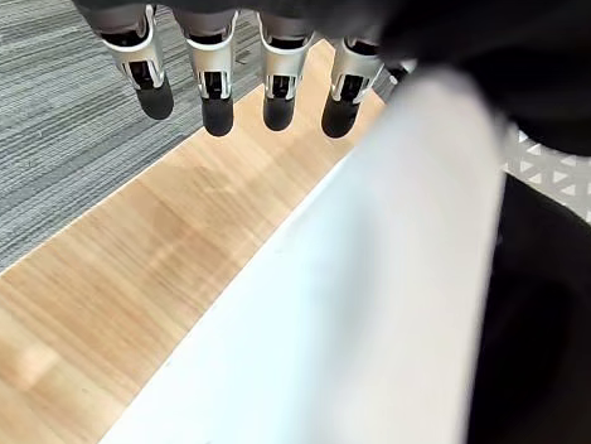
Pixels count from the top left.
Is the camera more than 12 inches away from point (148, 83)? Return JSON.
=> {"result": false}
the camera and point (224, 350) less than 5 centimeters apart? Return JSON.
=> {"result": false}
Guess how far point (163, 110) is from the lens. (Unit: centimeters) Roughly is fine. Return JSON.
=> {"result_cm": 18}
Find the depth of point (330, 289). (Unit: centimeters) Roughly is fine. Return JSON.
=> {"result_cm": 6}
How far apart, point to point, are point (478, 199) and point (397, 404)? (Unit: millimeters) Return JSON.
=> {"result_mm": 35}
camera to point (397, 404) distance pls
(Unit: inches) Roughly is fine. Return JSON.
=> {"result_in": 2}
